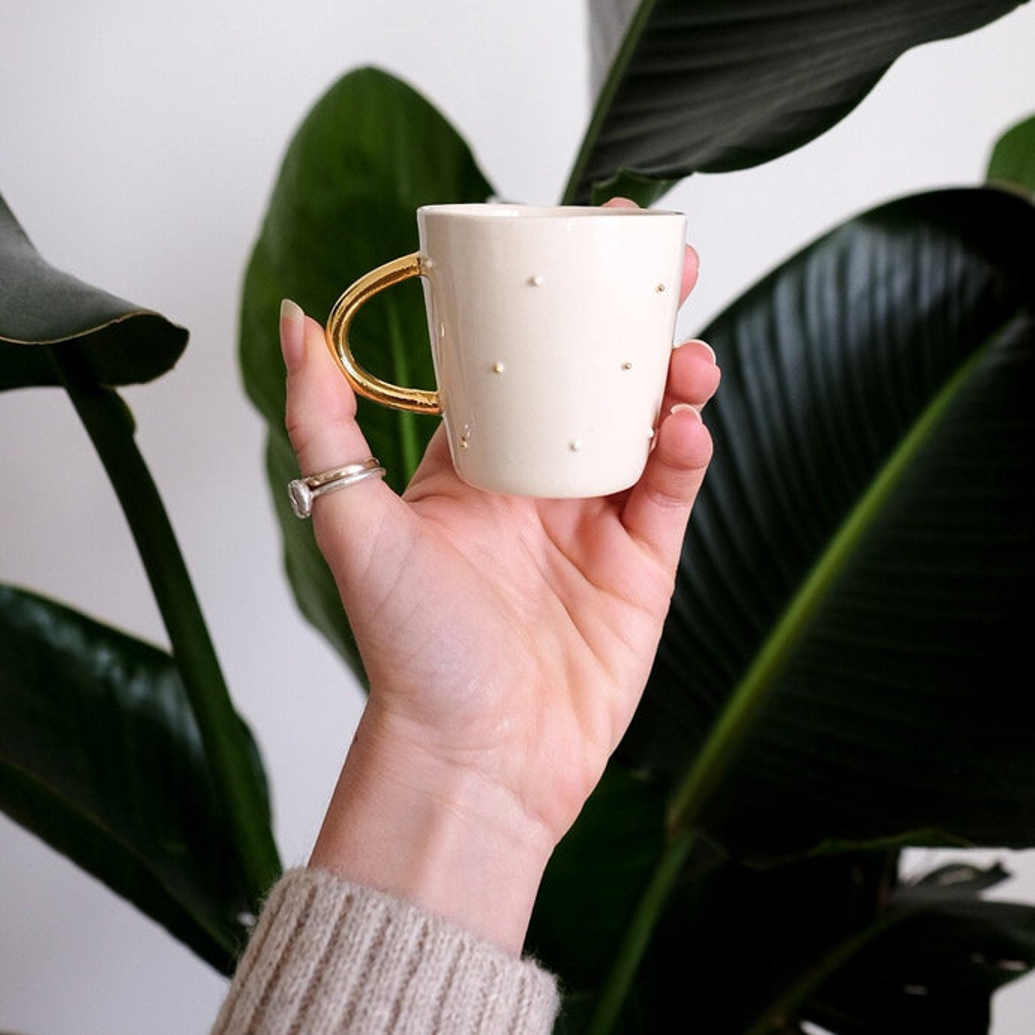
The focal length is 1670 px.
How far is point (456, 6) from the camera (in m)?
0.706
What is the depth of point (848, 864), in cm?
62.6
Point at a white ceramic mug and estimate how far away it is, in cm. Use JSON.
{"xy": [537, 339], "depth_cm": 40.8}
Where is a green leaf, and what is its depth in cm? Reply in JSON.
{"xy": [326, 254], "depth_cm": 56.0}
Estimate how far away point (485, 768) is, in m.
0.461
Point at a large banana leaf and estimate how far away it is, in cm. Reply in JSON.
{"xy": [831, 639], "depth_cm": 55.1}
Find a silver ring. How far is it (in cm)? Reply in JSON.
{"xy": [329, 483], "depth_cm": 43.4}
